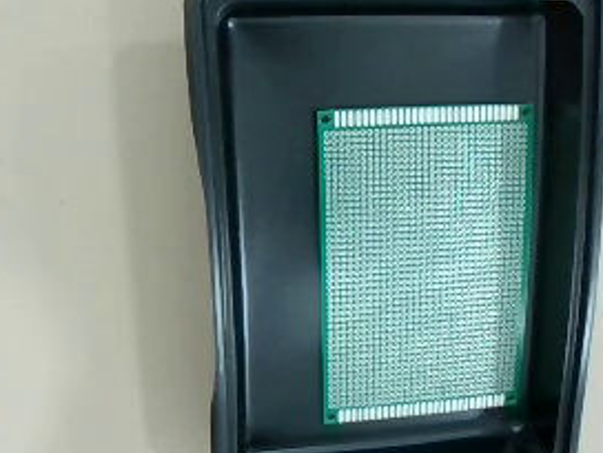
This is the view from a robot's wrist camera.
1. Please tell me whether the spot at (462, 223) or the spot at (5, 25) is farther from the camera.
spot at (462, 223)
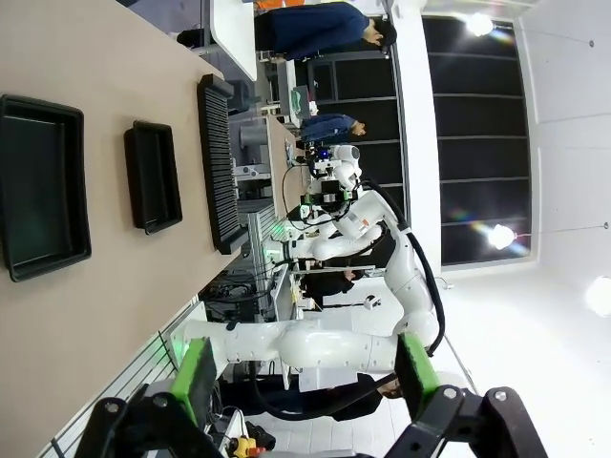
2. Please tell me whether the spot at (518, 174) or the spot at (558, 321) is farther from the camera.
spot at (518, 174)
